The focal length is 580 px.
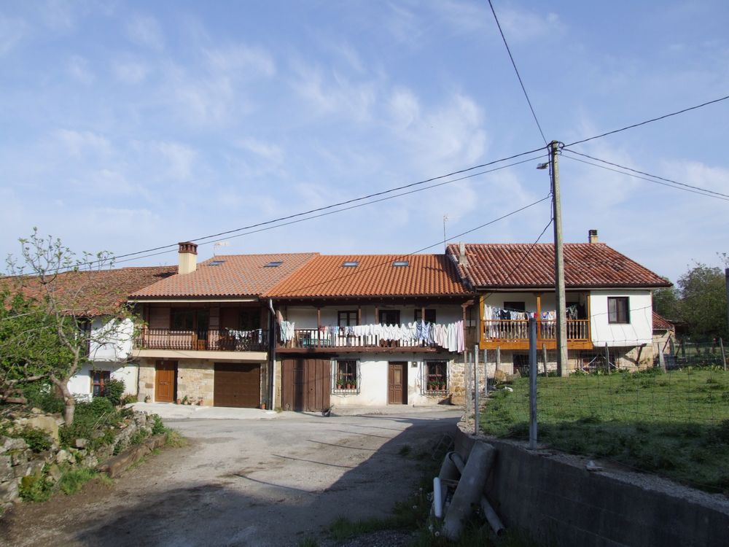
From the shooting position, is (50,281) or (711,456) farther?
(50,281)

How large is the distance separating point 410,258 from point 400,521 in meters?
21.3

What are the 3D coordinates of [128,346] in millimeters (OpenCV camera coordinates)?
(-10265, 3157, 25234)

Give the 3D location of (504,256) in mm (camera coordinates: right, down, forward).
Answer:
(6528, -801, 27109)

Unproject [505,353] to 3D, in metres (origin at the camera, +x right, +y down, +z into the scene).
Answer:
(5.66, 3.20, 23.27)

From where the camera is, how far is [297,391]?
23.7 m

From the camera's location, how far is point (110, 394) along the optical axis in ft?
81.5

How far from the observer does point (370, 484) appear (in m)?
10.1

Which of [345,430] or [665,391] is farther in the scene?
[345,430]

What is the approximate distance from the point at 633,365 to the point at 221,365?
17.0 metres

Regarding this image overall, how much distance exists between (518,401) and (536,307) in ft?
39.0

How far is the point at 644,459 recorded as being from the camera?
5859 millimetres

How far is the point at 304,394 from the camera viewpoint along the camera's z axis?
77.3 ft

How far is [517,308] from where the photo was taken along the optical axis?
24.0 meters

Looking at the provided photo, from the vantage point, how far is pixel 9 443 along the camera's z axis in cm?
938

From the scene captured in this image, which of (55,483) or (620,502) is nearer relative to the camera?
(620,502)

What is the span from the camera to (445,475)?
8.48 metres

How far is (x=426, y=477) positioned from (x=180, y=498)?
4.13 m

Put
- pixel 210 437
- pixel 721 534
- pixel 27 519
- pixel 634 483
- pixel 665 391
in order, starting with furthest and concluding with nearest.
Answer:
1. pixel 210 437
2. pixel 665 391
3. pixel 27 519
4. pixel 634 483
5. pixel 721 534

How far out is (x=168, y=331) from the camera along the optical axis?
25.5 meters

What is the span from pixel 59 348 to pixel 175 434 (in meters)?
3.64

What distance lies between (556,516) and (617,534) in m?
0.83

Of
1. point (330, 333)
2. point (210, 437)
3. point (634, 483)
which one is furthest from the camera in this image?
point (330, 333)
